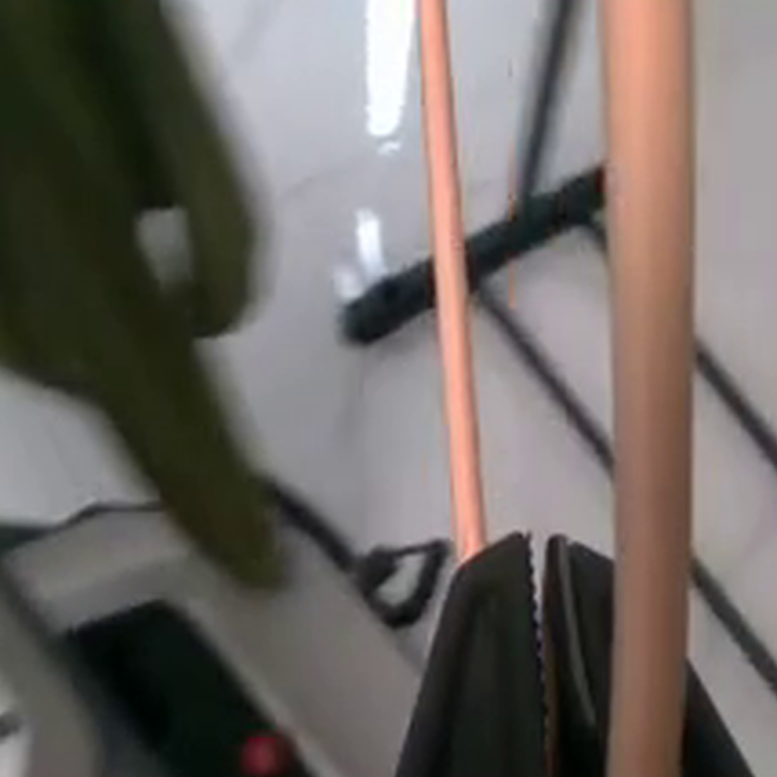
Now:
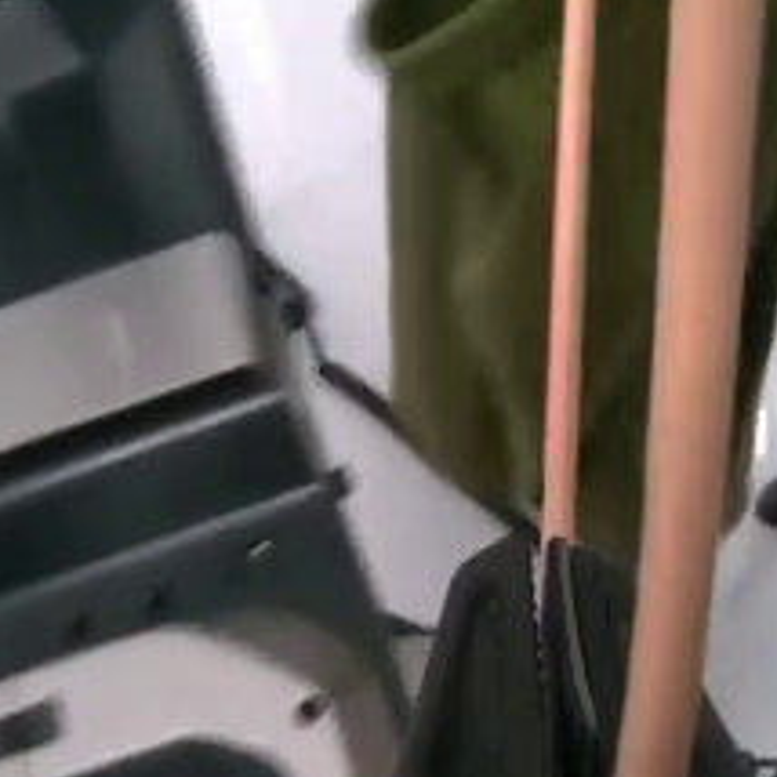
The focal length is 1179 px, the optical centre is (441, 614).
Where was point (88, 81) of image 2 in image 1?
out of view
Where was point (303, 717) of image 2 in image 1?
out of view
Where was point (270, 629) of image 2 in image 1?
out of view
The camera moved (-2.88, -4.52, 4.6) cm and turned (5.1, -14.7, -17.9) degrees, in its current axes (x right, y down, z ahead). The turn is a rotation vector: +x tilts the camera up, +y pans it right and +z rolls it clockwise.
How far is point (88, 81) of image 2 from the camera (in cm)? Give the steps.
In image 1: out of view, so can't triangulate
Depth by eye ≈ 38.9 cm
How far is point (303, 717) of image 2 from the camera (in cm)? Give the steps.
In image 1: out of view, so can't triangulate
Depth by eye ≈ 31.9 cm
